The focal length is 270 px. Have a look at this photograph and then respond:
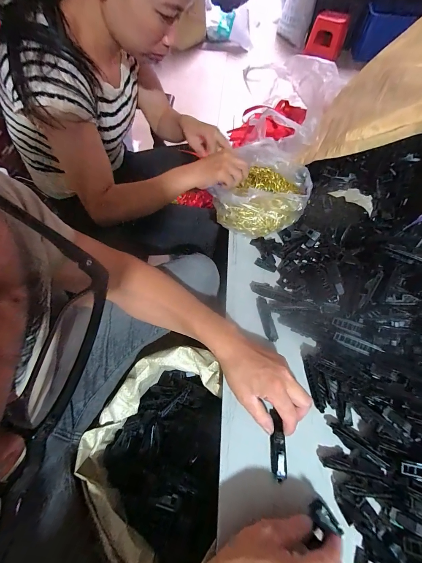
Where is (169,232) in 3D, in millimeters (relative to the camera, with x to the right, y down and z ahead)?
(-116, -137, 745)

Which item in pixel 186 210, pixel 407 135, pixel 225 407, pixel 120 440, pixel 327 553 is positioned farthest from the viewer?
pixel 186 210

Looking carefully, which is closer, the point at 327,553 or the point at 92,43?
the point at 327,553

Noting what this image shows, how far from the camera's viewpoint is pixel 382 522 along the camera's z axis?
0.320 metres

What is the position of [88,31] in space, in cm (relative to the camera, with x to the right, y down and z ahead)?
(-21.9, -44.6, 47.6)

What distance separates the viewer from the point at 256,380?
355 mm

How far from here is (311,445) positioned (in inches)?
14.70

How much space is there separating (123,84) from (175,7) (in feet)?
0.730

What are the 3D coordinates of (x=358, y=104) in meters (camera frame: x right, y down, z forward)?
(0.293, -0.352, 0.529)

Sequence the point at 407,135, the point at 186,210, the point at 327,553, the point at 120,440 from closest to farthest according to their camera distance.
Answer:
1. the point at 327,553
2. the point at 407,135
3. the point at 120,440
4. the point at 186,210

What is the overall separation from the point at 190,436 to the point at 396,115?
2.255 ft

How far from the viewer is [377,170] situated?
556mm

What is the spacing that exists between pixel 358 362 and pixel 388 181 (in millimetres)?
387

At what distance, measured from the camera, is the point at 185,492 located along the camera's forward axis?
46.0cm

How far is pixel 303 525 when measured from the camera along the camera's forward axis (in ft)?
1.003

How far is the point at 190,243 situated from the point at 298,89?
0.443 metres

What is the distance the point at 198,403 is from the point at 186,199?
619 mm

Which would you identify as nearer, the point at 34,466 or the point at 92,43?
the point at 34,466

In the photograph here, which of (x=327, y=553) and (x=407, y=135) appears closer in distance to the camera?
(x=327, y=553)

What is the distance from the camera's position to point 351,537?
321 millimetres

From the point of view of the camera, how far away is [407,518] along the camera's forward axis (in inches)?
12.37

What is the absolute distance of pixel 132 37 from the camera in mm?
436

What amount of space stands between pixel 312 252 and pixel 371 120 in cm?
25.4
